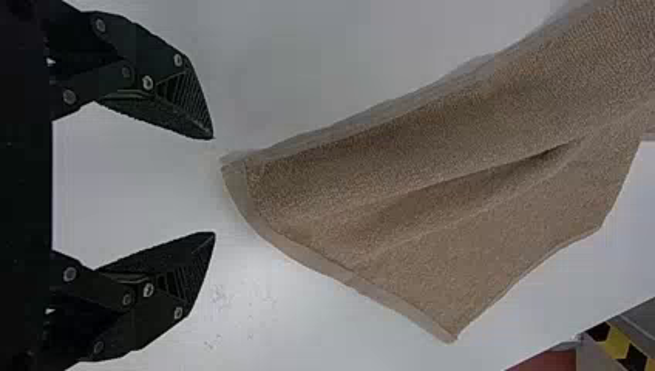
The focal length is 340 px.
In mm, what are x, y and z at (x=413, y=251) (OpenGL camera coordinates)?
(73, -61, -303)

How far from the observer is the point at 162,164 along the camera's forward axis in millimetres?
224

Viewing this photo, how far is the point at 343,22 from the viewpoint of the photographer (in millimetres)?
213

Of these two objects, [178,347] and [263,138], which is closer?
[263,138]

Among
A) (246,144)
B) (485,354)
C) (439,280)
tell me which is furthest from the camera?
(485,354)

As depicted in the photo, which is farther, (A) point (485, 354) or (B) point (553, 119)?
(A) point (485, 354)

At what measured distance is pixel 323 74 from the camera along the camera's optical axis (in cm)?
22.4

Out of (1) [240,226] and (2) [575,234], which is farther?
(2) [575,234]

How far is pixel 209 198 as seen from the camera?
242mm

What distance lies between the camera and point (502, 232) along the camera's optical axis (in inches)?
12.58

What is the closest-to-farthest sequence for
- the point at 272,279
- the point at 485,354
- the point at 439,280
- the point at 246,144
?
the point at 246,144
the point at 272,279
the point at 439,280
the point at 485,354

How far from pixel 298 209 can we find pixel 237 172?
49 mm

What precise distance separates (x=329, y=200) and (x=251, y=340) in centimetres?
17.3

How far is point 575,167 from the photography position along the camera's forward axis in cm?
30.2

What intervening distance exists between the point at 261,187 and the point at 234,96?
63 millimetres

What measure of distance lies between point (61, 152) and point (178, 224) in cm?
8.4

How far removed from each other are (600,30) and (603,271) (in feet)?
0.950

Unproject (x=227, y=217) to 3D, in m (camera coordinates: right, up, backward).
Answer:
(-0.079, -0.025, -0.252)

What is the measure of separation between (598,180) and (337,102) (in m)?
0.268

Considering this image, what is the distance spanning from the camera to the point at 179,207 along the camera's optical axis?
24.0cm

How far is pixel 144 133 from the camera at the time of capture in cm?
21.3

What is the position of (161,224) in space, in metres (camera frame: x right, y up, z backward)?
(-0.124, -0.030, -0.242)

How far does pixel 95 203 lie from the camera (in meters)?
0.224
